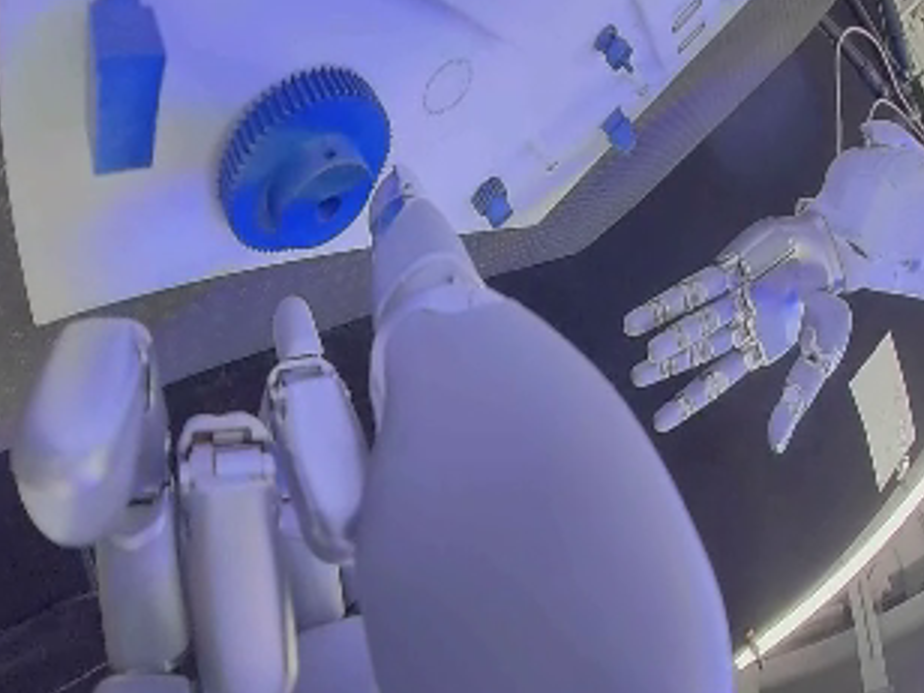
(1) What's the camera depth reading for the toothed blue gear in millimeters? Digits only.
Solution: 108
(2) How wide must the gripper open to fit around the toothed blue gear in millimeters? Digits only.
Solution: 55
